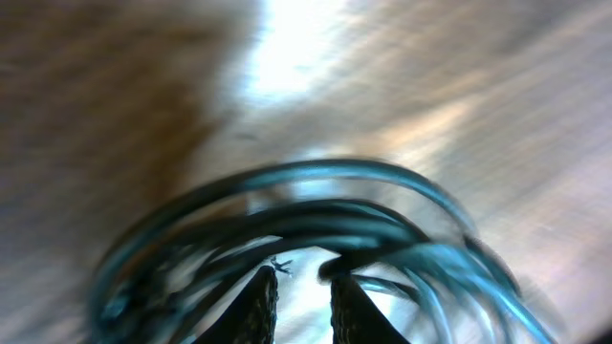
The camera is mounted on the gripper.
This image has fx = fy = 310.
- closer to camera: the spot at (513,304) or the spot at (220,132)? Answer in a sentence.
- Of the spot at (513,304) and the spot at (220,132), the lower depth value goes to the spot at (220,132).
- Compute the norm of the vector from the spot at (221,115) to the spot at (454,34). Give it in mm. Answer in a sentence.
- The distance separating the spot at (221,115) and the spot at (454,34) is roughly 75 millimeters.
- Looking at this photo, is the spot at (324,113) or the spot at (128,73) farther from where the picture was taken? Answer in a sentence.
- Out of the spot at (324,113) and the spot at (128,73), the one further from the camera is the spot at (324,113).
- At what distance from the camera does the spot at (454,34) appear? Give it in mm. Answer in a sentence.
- From the lens, the spot at (454,34) is about 96 millimeters away.
